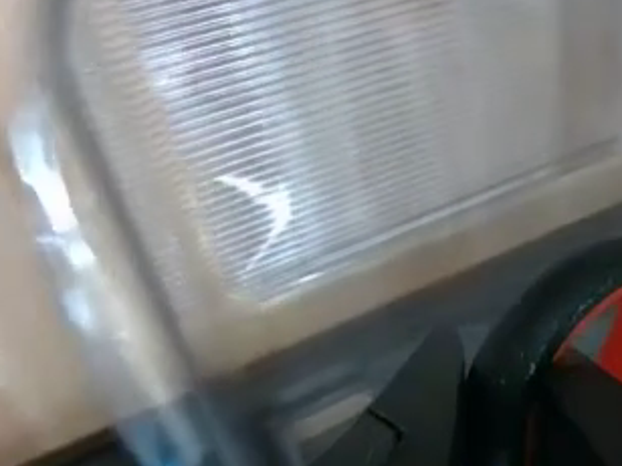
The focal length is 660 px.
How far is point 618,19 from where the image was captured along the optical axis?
0.791 ft

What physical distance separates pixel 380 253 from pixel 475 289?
0.053 meters

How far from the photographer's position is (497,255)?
0.278 m

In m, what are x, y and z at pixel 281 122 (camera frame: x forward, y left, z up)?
(0.215, 0.008, 0.035)

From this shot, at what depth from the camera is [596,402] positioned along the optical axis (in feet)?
0.237

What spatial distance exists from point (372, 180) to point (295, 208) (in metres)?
0.030

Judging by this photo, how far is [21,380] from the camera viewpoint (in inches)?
9.02

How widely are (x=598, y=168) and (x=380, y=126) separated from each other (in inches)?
4.50

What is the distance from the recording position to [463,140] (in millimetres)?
243

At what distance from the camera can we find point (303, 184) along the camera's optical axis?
0.747 ft

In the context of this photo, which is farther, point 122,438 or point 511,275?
point 511,275

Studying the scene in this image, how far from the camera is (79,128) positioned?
198mm

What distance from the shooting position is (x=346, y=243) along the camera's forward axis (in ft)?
0.806

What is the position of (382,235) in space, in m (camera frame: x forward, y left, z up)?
(0.251, -0.028, -0.001)

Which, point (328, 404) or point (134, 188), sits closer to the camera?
point (134, 188)

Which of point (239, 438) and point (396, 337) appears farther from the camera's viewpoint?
point (396, 337)

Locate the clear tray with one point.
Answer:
(346, 132)

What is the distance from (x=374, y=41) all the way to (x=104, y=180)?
9.3 cm
